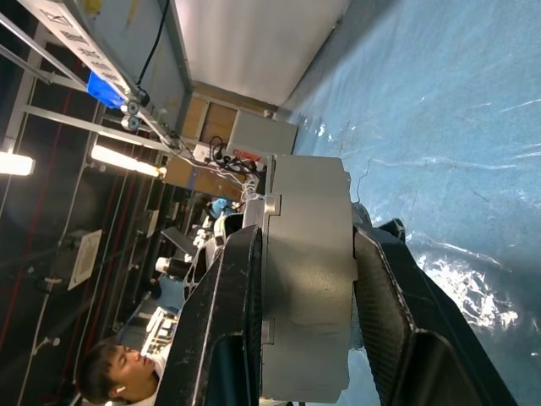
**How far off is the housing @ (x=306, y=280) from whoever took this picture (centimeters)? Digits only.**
8.6

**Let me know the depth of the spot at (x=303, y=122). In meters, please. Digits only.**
0.900

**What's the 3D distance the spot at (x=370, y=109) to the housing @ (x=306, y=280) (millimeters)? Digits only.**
400

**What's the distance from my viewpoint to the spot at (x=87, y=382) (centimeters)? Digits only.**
93.8

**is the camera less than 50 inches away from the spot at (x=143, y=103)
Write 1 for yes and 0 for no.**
1

